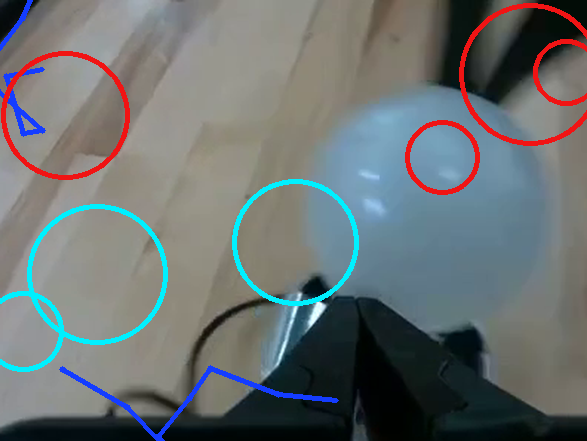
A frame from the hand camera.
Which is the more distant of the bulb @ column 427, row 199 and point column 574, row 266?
point column 574, row 266
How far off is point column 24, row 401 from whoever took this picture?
approximately 223 mm
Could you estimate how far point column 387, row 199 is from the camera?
approximately 100 mm
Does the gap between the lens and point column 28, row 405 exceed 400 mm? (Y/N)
N
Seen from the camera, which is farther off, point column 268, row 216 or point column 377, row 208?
point column 268, row 216
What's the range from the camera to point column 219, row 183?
approximately 289 mm
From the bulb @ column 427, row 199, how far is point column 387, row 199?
approximately 8 mm
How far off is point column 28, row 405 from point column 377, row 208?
approximately 204 mm
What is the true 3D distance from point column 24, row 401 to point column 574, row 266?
approximately 276 mm
